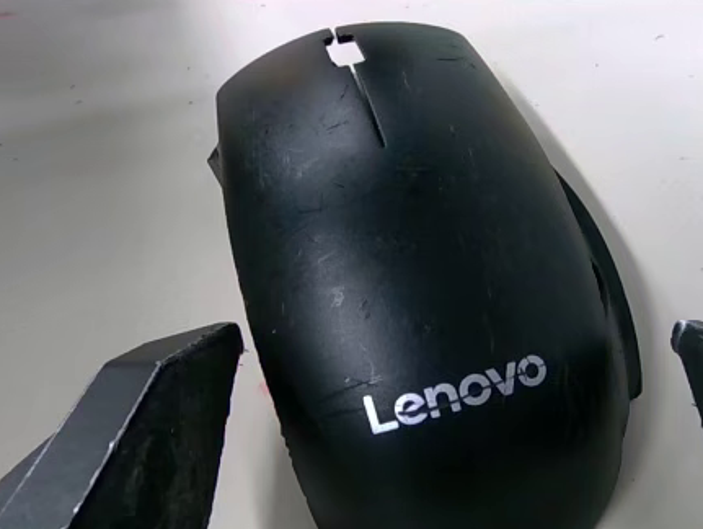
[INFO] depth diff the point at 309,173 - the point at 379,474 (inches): 1.1
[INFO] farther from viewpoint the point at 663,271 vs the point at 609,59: point at 609,59
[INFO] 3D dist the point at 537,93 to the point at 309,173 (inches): 3.8
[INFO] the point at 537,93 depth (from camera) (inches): 7.3
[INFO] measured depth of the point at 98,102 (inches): 8.1
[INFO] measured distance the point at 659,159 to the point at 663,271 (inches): 1.5
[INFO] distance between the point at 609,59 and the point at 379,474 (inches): 6.2
